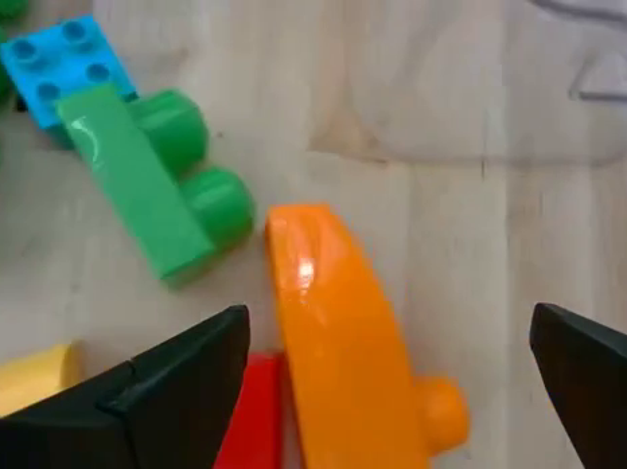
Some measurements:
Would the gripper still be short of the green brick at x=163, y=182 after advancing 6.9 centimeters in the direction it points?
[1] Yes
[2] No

2

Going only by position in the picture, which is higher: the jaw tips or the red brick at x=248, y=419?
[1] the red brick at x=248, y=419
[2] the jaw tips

2

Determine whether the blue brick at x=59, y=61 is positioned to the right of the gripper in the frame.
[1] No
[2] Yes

1

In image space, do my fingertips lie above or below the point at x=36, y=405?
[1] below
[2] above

2

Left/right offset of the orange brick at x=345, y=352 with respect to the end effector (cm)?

left 1.3 centimeters

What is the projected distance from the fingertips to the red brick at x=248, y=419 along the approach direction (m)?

0.006 meters

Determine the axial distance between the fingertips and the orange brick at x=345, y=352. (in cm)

1.7 centimeters

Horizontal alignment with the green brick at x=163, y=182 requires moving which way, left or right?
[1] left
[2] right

1

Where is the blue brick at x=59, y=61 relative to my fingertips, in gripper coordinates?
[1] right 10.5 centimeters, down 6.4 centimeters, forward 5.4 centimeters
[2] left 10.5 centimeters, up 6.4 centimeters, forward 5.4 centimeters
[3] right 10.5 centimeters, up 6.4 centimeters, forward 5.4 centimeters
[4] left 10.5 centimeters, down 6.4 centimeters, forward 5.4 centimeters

2

